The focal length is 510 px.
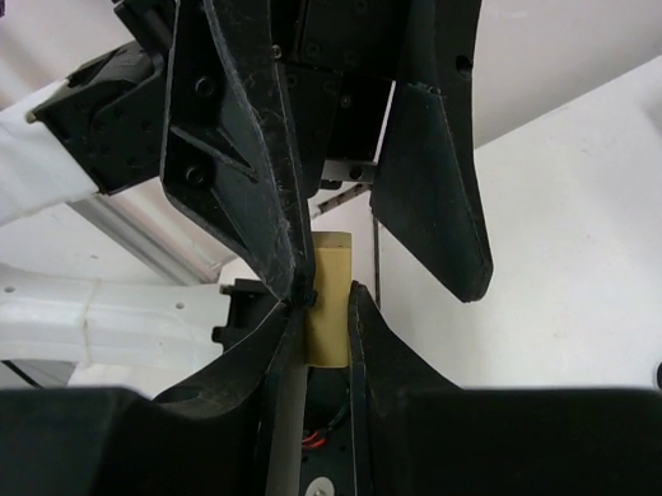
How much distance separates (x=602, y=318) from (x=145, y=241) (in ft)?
1.86

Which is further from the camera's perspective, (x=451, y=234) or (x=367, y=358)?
(x=451, y=234)

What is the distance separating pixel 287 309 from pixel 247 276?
2.031ft

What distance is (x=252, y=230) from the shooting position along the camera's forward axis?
0.471 ft

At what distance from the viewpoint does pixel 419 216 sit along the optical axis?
16.6 centimetres

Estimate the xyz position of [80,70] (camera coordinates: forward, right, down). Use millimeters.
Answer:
(273, -136, -97)

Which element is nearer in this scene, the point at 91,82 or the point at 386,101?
the point at 386,101

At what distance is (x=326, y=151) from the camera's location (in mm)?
204

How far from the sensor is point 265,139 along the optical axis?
5.16 inches

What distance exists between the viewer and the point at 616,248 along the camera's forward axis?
396 millimetres

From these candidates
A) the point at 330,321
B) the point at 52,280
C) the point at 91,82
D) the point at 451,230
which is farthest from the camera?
the point at 52,280

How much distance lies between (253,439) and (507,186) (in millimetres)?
505

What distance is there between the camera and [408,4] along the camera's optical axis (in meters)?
0.18

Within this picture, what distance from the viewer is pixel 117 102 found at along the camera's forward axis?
24.1cm

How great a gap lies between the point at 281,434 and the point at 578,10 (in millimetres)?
582

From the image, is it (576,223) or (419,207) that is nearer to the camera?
(419,207)

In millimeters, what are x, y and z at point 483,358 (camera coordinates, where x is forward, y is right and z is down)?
(410, 124, 90)

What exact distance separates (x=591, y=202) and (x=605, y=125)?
10.6 cm

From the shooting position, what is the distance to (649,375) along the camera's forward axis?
1.062 ft

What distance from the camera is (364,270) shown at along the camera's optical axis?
0.57 m

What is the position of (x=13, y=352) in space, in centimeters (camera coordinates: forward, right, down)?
(37.3, -23.1, 7.6)

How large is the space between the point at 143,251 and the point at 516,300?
50.2 centimetres

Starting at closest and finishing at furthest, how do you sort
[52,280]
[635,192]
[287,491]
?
1. [287,491]
2. [52,280]
3. [635,192]
